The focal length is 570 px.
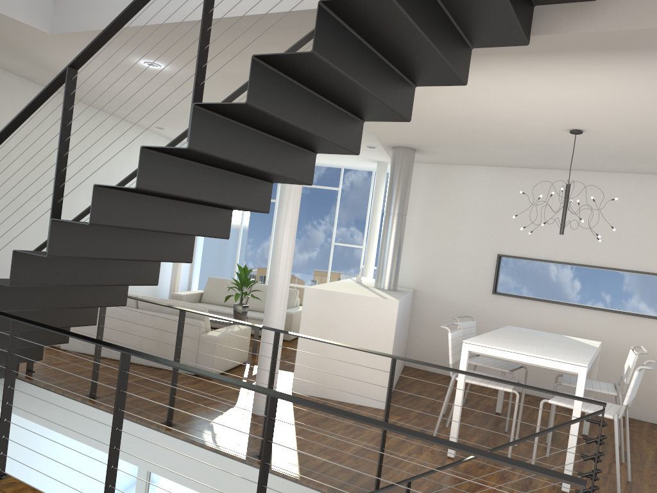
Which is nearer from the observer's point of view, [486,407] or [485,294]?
[486,407]

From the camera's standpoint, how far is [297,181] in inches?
111

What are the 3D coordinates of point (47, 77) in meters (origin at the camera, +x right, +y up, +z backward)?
(-2.62, 1.71, -5.30)

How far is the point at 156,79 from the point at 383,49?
3.19 meters

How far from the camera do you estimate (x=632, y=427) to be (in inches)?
189

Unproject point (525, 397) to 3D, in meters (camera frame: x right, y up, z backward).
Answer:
(1.87, -1.29, -5.40)

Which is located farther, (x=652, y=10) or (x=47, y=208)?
(x=47, y=208)

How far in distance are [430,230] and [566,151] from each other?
178 cm

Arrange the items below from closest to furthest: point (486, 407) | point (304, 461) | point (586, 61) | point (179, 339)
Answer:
point (586, 61) < point (304, 461) < point (179, 339) < point (486, 407)

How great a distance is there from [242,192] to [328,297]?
1806mm

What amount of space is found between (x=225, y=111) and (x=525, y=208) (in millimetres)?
4180

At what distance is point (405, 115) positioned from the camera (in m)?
2.61

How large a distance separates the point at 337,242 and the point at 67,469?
189 inches

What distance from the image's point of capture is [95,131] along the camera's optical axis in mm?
6616

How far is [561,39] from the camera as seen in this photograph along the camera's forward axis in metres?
2.42

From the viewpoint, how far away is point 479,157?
17.7 feet

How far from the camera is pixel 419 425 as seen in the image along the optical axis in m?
4.08

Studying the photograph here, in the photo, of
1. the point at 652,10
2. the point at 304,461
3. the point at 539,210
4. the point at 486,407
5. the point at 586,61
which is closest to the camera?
the point at 652,10

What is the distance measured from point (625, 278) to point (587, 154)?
137cm

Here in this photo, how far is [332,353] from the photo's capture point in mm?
4454

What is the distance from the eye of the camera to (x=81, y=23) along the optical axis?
381 cm

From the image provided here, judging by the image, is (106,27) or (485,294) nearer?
(106,27)

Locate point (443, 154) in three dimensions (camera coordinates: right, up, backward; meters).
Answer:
(1.10, 1.03, -5.47)
